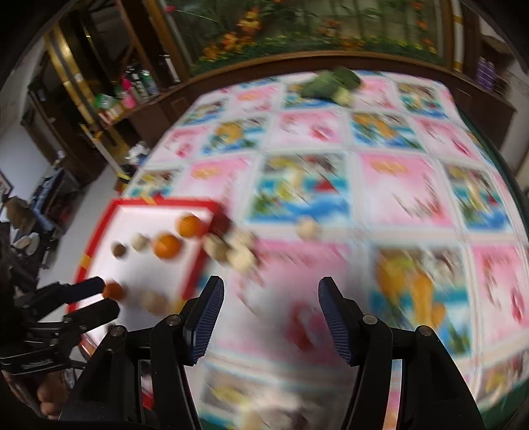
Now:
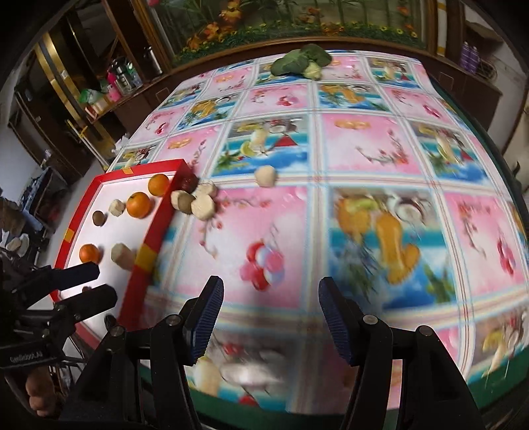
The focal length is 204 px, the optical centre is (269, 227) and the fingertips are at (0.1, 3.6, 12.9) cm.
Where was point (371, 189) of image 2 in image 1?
[408, 245]
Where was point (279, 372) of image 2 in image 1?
[317, 419]
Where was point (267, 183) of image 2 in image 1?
[310, 237]
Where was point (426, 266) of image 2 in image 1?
[450, 323]
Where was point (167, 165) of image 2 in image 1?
[196, 203]
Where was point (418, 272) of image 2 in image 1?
[442, 329]
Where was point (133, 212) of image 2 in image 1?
[160, 253]
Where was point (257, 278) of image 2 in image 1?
[300, 338]
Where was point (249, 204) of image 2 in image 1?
[291, 260]
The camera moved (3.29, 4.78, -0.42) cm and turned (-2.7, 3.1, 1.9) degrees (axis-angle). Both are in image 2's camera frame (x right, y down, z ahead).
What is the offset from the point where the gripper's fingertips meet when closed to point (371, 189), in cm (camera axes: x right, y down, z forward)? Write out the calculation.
Same point in image 1: (408, 245)
Lens distortion: too large to triangulate
Depth by eye ≈ 19.5 cm
Right of the camera ≈ 10.9 cm
Down from the camera ≈ -4.1 cm
From the fingertips = (right, down, depth) - fingertips = (10.9, -4.1, 19.5) - (0.1, 3.6, 12.9) = (10.8, -7.7, 6.6) cm
Between the fingers? no
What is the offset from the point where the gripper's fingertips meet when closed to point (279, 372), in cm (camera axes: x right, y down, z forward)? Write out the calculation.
Same point in image 1: (317, 419)
Lens distortion: too large to triangulate
Depth by eye ≈ 12.8 cm
Right of the camera ≈ 0.8 cm
Down from the camera ≈ 11.3 cm
From the fingertips = (right, down, depth) - fingertips = (0.8, 11.3, 12.8) - (0.1, 3.6, 12.9) = (0.7, 7.7, -0.1) cm
Between the fingers? no
